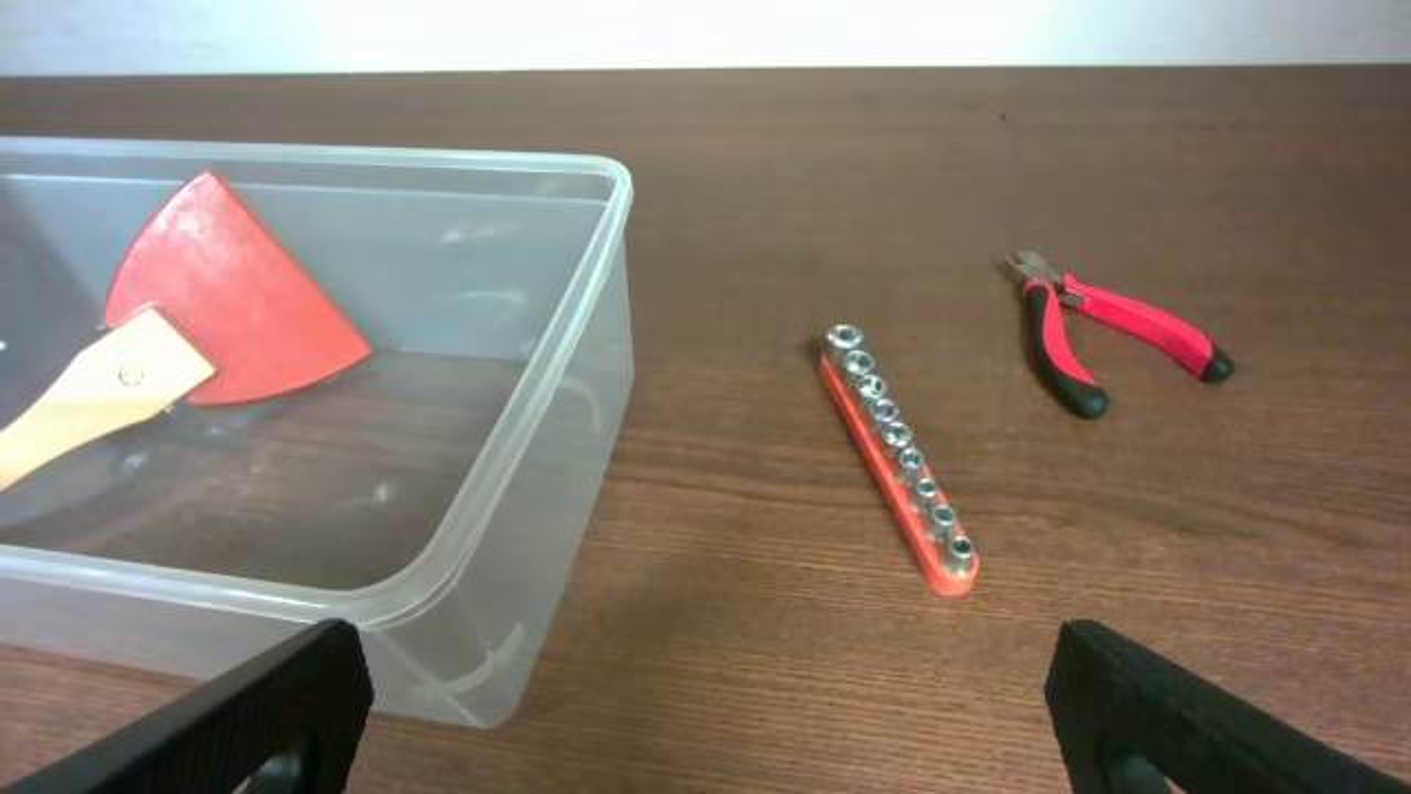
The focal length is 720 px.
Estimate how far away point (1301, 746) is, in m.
0.061
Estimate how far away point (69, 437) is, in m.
0.280
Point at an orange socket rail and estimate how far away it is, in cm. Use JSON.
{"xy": [949, 583], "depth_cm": 23.8}
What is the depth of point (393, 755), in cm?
21.8
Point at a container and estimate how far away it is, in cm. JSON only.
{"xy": [369, 499], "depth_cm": 28.8}
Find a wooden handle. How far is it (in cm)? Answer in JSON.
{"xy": [139, 367], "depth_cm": 28.9}
